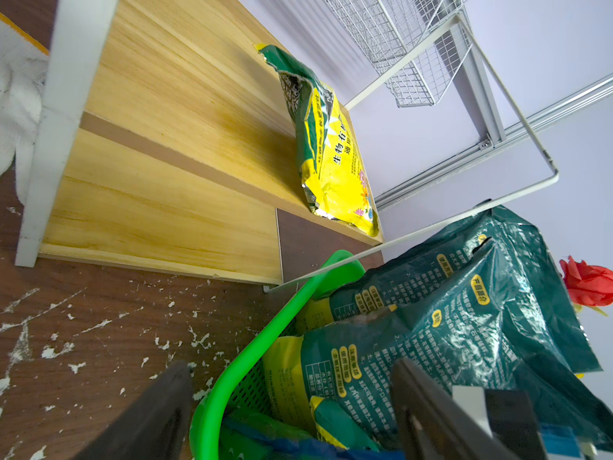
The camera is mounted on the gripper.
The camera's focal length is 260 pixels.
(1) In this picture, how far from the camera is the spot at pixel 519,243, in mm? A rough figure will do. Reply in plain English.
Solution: That's 246 mm.
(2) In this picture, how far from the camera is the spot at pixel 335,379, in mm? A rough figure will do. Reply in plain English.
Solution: That's 251 mm.
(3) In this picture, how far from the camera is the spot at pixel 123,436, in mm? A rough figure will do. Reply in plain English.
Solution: That's 56 mm.
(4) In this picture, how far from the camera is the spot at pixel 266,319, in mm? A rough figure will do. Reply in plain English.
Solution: That's 396 mm.
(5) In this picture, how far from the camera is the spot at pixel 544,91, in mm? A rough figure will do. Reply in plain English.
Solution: That's 652 mm.
